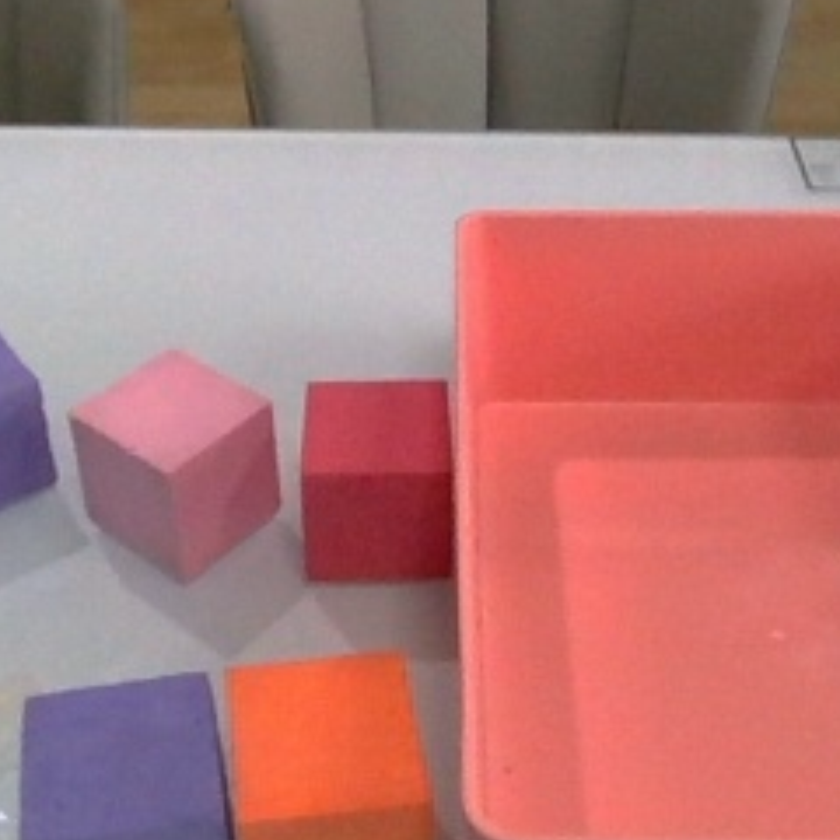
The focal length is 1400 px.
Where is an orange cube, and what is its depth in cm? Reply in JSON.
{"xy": [327, 747], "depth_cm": 43.0}
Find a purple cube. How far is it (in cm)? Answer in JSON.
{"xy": [124, 799], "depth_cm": 41.8}
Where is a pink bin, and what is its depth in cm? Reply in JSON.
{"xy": [810, 477], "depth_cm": 62.2}
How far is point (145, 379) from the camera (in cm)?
59.3
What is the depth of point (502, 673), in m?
0.531
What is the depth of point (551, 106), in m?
1.306
